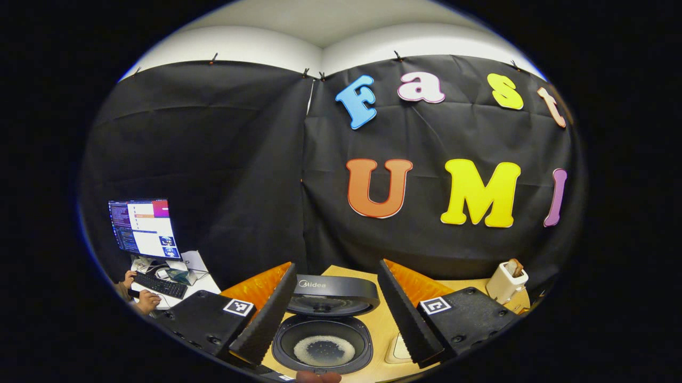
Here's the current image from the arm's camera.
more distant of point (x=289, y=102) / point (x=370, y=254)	point (x=289, y=102)
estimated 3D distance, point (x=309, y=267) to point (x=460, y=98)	51.8 inches
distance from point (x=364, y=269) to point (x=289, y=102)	45.4 inches
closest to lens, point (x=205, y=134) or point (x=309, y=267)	point (x=205, y=134)
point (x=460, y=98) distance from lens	17.9 inches
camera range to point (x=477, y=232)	18.0 inches
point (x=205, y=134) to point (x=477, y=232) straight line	49.5 inches
